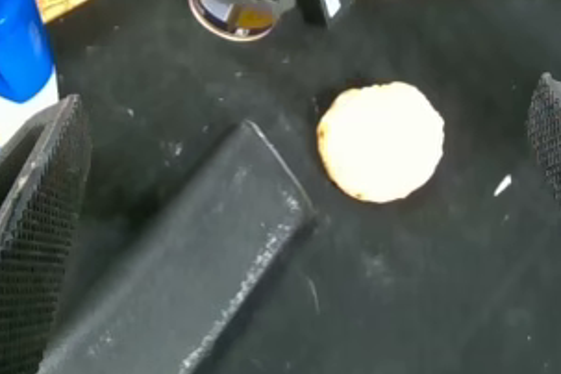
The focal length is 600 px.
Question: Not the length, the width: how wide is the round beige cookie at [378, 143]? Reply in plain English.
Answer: In reality, the round beige cookie at [378, 143] is 7.7 cm wide.

